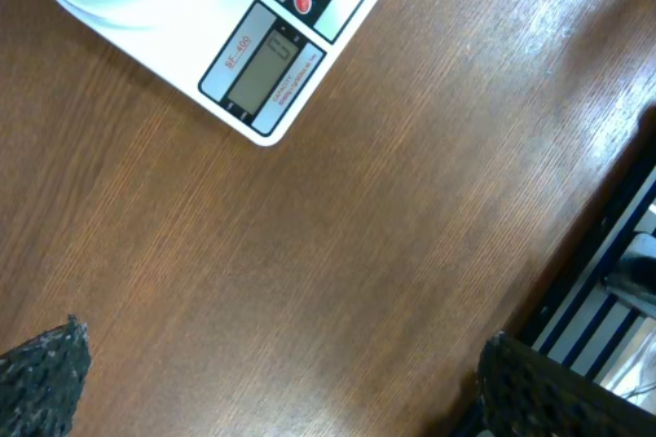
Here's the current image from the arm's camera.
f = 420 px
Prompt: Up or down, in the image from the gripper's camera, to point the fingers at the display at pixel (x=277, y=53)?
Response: up

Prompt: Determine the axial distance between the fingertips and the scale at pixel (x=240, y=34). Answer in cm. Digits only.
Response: 21.2

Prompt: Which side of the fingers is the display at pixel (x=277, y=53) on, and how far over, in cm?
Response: 0.8 to the left

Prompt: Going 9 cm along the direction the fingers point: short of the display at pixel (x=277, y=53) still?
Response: yes

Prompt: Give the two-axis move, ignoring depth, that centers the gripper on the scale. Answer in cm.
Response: 3.2 to the left, 5.3 up

